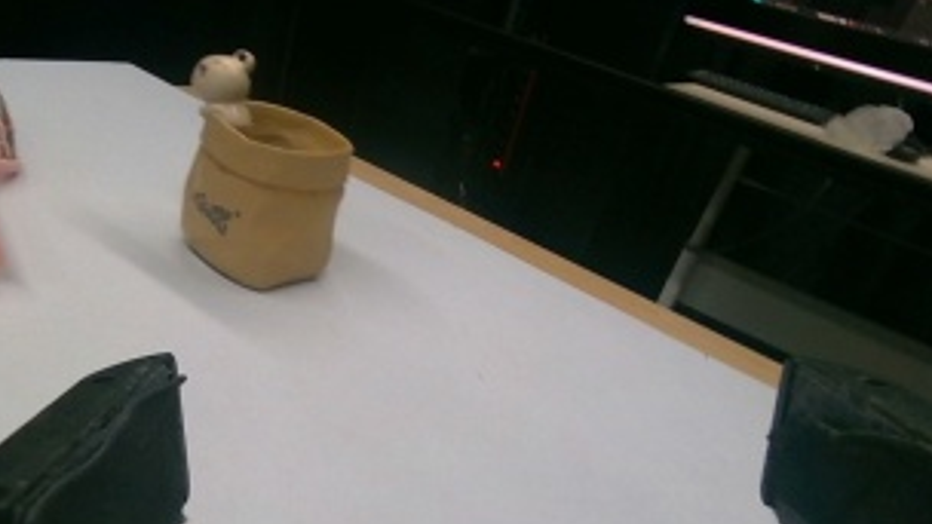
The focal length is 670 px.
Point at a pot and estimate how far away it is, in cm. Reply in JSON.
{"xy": [262, 194], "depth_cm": 32.0}
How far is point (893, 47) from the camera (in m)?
1.327
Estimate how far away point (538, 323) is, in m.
0.403
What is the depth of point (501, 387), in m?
0.331
